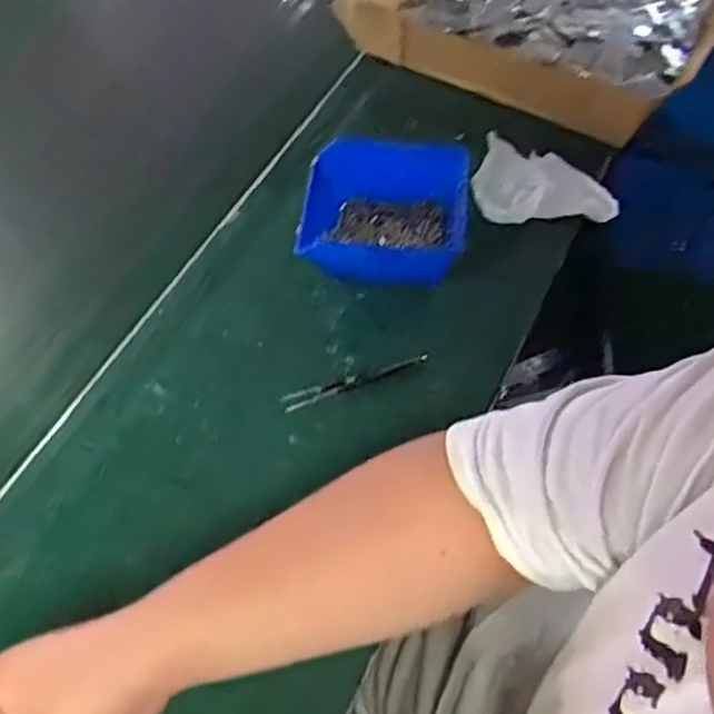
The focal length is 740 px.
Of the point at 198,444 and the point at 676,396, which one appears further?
the point at 198,444

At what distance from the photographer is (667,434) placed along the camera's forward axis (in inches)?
13.80

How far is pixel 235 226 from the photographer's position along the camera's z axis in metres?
0.682

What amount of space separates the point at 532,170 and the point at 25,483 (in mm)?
502

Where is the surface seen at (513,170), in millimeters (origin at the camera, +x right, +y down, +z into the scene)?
(147, -175, 693)

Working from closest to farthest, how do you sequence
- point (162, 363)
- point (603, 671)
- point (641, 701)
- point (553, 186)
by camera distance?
point (641, 701) < point (603, 671) < point (162, 363) < point (553, 186)

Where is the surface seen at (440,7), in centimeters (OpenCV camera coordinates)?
(9.5, -39.5, 83.4)

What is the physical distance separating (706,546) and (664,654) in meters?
0.049

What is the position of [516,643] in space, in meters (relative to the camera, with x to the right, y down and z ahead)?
(0.122, 0.218, 0.563)

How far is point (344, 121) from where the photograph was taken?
759 mm

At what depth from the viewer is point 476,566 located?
0.448 metres

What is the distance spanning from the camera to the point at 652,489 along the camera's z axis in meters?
0.351

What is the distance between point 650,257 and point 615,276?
3.8 cm

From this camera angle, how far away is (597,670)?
13.84 inches

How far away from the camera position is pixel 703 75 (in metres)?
0.754

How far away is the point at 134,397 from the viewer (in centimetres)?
56.4

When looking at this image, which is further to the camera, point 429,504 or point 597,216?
point 597,216

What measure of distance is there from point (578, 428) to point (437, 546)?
11.4cm

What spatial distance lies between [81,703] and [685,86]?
0.737m

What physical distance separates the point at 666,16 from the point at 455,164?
30.6 centimetres

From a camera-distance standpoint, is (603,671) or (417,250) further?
(417,250)

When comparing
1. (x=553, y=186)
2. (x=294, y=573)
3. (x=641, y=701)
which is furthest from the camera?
(x=553, y=186)

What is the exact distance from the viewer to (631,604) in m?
0.340
